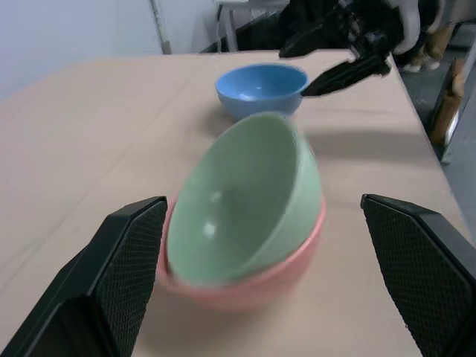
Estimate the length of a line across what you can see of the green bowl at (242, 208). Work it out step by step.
Real span ≈ 12.2 cm
Endpoints: (176, 275), (307, 144)
Apparent span = sqrt((307 - 176)^2 + (275 - 144)^2) = 185 px
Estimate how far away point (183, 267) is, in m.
0.204
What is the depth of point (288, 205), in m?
0.159
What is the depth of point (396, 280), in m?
0.081
